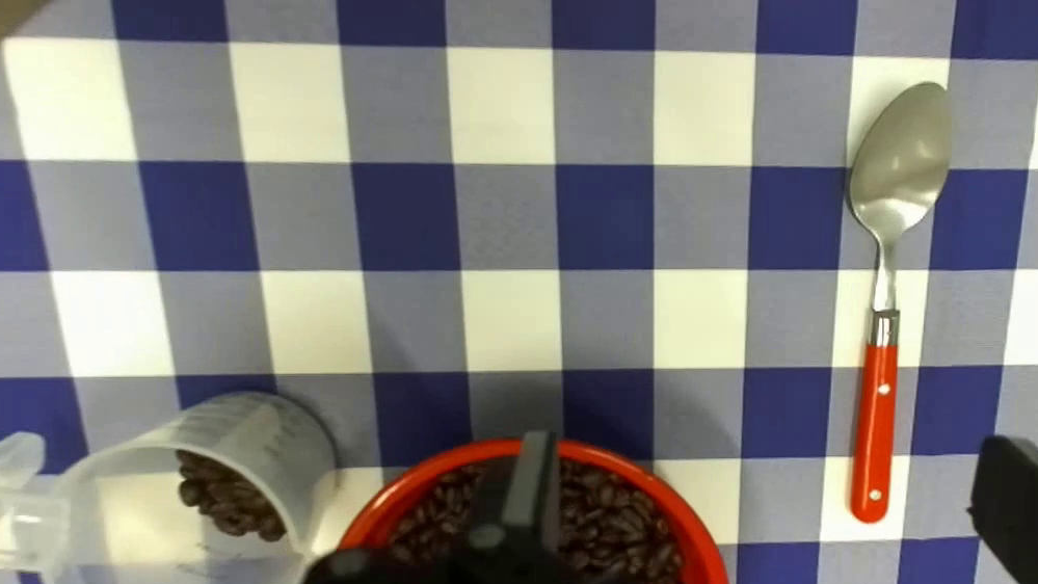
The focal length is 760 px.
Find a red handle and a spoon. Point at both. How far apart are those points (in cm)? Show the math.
Red handle: pixel (871, 476), depth ~ 35.3 cm
Spoon: pixel (898, 173), depth ~ 31.9 cm
Difference in the image plane ~ 13.1 cm
Depth difference = 35.3 - 31.9 = 3.4 cm
Distance = sqrt(difference in the image plane**2 + depth difference**2) = sqrt(13.1**2 + 3.4**2) = 13.5 cm
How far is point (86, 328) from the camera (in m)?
0.316
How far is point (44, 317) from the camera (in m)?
0.314
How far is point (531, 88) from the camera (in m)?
0.306
